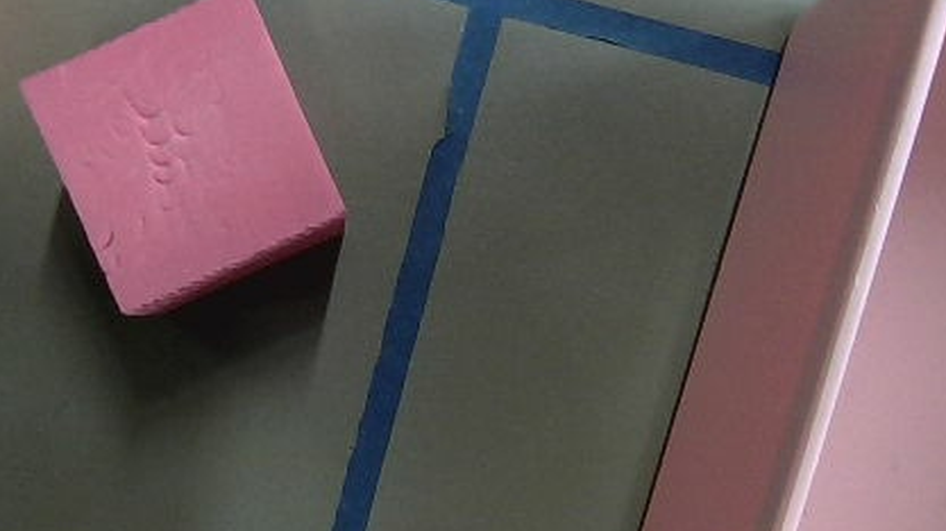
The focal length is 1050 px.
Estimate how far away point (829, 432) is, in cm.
30.0
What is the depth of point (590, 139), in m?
0.296
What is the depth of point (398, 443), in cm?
30.0
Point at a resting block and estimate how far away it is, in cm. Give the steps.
Pixel: (175, 130)
Opposite edges: (132, 32), (240, 275)
Size in pixels = √((240 − 132)² + (275 − 32)²) = 266 px
True size ≈ 6.0 cm
Depth = focal length × true size / size in pixels = 1050 × 6.0 / 266 = 23.7 cm
